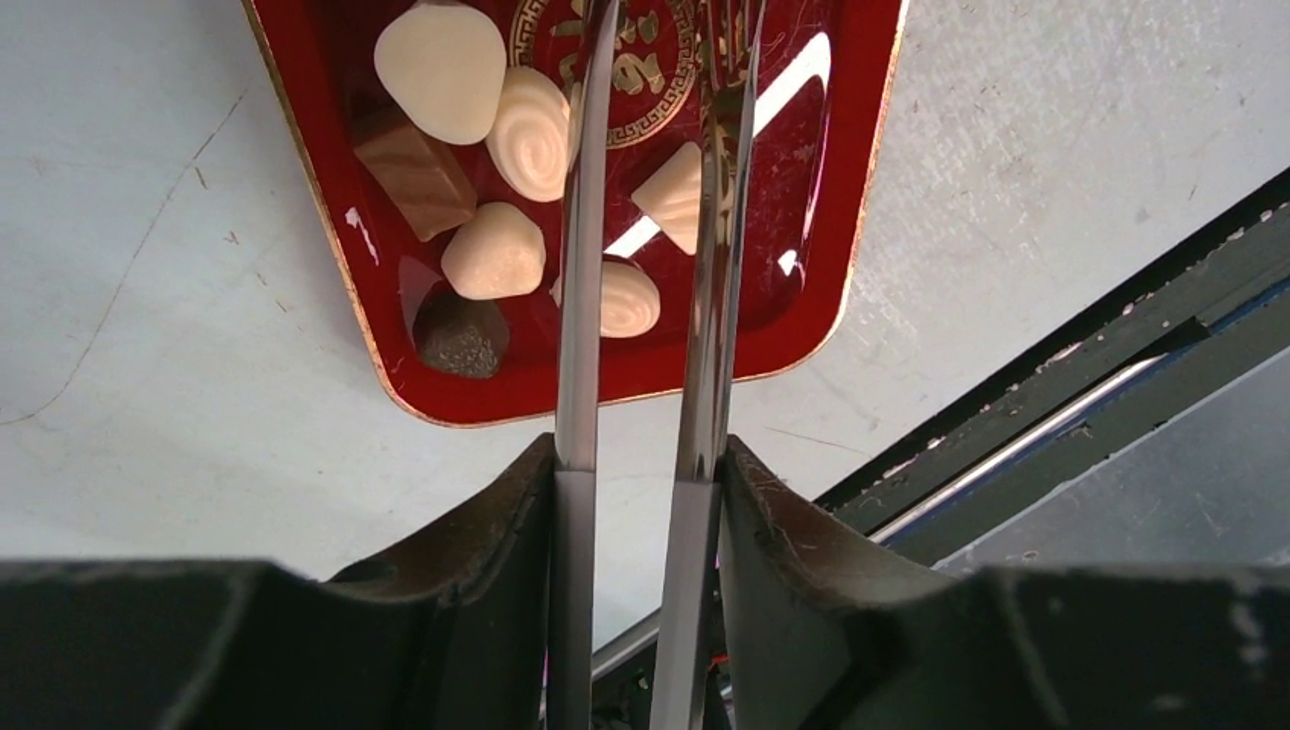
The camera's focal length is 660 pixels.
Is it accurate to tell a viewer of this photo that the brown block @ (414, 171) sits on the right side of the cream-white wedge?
no
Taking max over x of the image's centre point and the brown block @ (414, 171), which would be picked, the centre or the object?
the centre
